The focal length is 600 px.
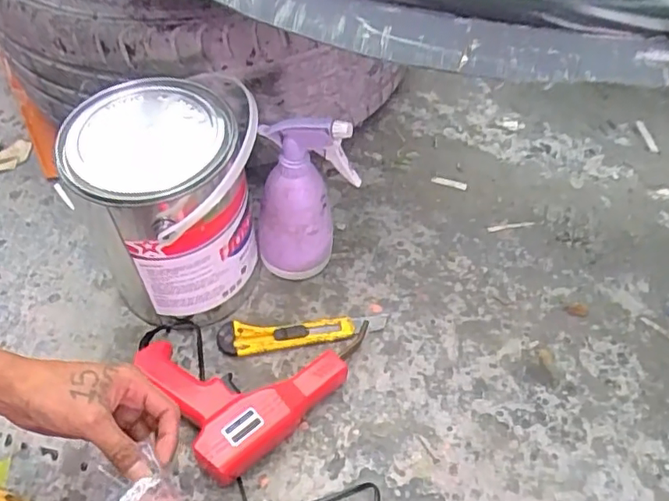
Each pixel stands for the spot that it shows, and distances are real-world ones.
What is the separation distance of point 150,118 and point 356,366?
32.2 cm

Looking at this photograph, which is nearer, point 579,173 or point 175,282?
point 175,282

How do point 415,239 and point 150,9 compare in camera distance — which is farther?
point 415,239

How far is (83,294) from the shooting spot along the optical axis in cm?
66.2

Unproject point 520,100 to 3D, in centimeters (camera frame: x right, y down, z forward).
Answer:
(28.0, -22.6, 92.8)

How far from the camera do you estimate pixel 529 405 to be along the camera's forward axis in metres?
0.604

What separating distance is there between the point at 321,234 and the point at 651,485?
393 mm

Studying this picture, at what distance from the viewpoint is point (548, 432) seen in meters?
0.587

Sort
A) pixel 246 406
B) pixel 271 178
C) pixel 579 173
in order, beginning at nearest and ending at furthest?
1. pixel 246 406
2. pixel 271 178
3. pixel 579 173

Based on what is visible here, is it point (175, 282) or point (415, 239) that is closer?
point (175, 282)

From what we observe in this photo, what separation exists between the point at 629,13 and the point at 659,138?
1.515ft

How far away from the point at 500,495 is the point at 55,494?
41.0cm

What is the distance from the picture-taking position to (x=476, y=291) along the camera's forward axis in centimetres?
69.1

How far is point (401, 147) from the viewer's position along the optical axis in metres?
0.825

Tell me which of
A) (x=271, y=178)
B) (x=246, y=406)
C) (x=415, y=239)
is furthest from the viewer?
(x=415, y=239)

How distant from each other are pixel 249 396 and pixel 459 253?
311mm

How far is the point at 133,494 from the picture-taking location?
42.9cm

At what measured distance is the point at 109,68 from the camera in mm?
612

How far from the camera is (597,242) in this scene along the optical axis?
73.9 cm

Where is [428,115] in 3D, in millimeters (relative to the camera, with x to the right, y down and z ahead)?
(134, -194, 872)

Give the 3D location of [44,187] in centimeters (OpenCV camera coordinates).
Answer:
(-37.5, -8.2, 75.2)

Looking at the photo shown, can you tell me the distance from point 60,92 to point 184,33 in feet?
0.638

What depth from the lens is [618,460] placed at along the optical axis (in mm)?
574
